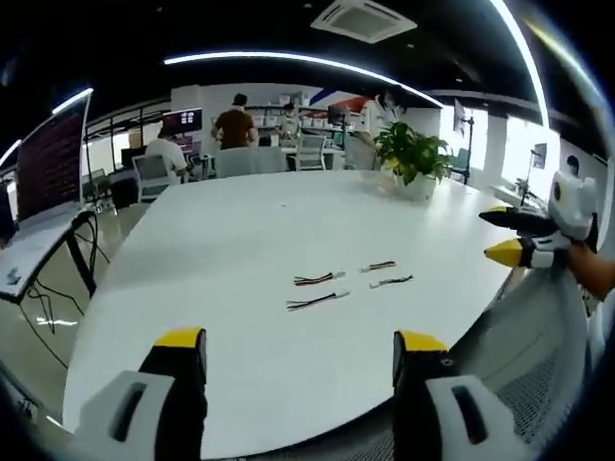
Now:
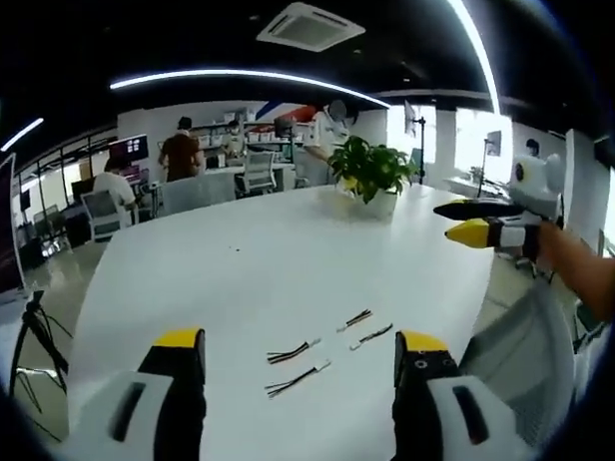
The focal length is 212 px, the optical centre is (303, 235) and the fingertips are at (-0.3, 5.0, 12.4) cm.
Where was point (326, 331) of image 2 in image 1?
[351, 268]
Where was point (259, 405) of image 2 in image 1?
[276, 317]
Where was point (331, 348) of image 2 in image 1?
[353, 283]
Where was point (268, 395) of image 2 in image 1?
[287, 309]
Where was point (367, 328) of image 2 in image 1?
[389, 275]
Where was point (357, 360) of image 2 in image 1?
[376, 297]
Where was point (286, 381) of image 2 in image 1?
[306, 300]
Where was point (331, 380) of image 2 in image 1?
[349, 307]
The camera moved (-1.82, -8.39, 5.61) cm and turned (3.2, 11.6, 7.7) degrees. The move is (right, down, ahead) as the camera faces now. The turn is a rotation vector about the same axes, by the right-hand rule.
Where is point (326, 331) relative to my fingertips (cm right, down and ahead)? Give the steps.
Match in image 1: (351, 268)
Lens distortion: too large to triangulate
Estimated depth ~ 33.0 cm
Right of the camera ~ 3.9 cm
Down from the camera ~ 16.2 cm
Offset = (right, down, depth) - fingertips = (3.9, 16.2, 33.0) - (-0.3, 5.0, 12.4) = (4.2, 11.2, 20.6) cm
Between the fingers? no
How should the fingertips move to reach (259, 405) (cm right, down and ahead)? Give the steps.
Match in image 1: (276, 317)
Lens distortion: too large to triangulate
Estimated depth ~ 20.2 cm
Right of the camera ~ -5.7 cm
Down from the camera ~ 21.9 cm
Offset = (right, down, depth) - fingertips = (-5.7, 21.9, 20.2) - (-0.3, 5.0, 12.4) = (-5.4, 16.9, 7.8) cm
Between the fingers? no
